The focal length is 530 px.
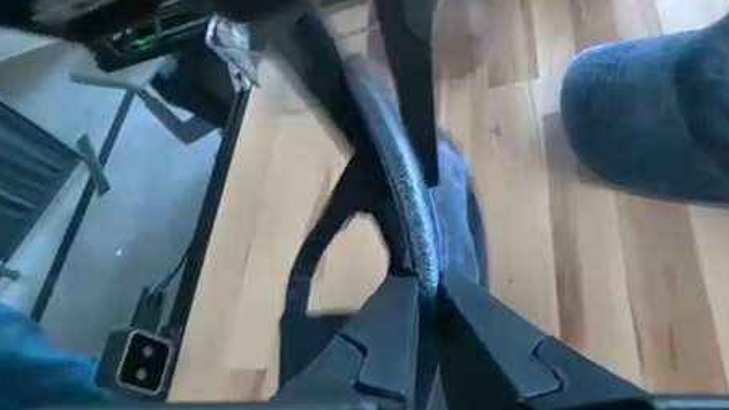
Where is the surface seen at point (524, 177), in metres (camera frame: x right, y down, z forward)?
(0.124, -0.021, 0.400)

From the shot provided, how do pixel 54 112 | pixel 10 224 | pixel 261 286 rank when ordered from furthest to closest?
pixel 54 112, pixel 10 224, pixel 261 286

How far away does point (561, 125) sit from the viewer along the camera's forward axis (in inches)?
16.11

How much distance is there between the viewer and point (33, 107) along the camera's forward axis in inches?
110.01

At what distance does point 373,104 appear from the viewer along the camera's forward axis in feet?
0.40

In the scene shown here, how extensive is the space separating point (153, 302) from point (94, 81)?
2.842 feet

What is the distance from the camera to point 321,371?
64 mm

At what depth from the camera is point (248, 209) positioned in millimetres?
509

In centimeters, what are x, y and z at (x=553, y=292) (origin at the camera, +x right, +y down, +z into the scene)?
(12.7, 5.9, 34.7)

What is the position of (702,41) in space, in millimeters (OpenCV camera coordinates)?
(218, -106, 326)

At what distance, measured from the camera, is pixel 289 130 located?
1.779 feet

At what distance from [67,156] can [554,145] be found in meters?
2.33

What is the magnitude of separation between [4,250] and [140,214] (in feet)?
2.08

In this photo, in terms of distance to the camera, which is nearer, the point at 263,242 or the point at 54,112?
the point at 263,242

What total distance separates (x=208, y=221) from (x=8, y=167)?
1968 millimetres

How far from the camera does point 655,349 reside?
304 millimetres

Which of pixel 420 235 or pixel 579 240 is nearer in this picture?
pixel 420 235

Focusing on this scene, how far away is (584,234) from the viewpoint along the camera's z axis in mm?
358

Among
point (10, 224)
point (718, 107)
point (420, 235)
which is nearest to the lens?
point (420, 235)

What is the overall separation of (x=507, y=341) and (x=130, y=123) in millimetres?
2481

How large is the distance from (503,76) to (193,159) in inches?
66.09

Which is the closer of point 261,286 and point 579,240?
point 579,240

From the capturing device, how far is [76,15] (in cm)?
15.8
